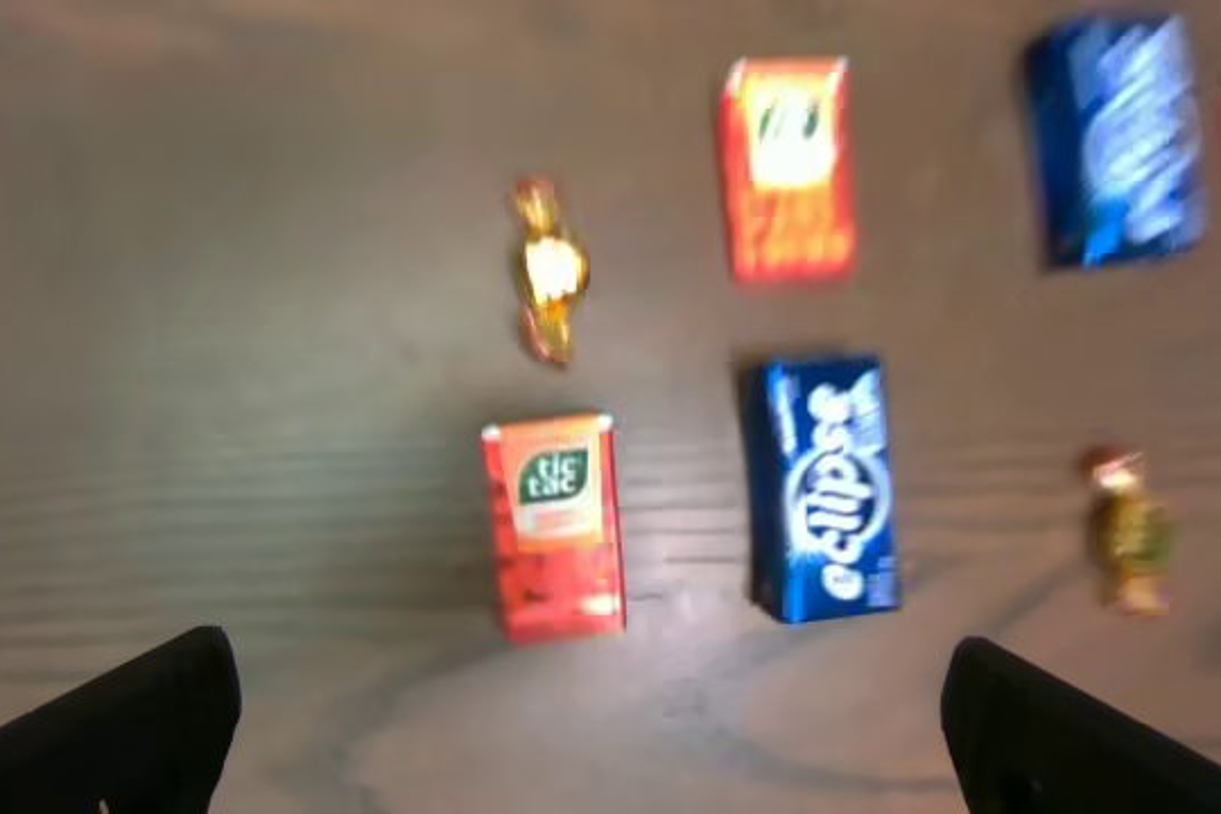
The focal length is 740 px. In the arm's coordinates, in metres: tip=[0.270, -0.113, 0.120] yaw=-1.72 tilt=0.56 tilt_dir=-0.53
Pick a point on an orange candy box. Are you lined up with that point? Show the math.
Orange candy box: pixel (552, 525)
Going straight down, the gripper lands at: (509, 553)
Offset right in the image ≈ 0.013 m
Offset up in the image ≈ 0.009 m
Image right, in the arm's axes = (cos(yaw), sin(yaw)) = (cos(-1.72), sin(-1.72)) = (-0.149, -0.989)
Image up, in the arm's axes = (-sin(yaw), cos(yaw)) = (0.989, -0.149)
Move = offset right · image right + offset up · image up = 0.013 · (-0.149, -0.989) + 0.009 · (0.989, -0.149) = (0.007, -0.014) m
Goal = tip + move = (0.270, -0.113) + (0.007, -0.014) = (0.277, -0.127) m
Distance to move = √(0.007² + (-0.014)²) = 0.016 m
Lined up (within 0.02 m)? 0.016 < 0.02, so yes
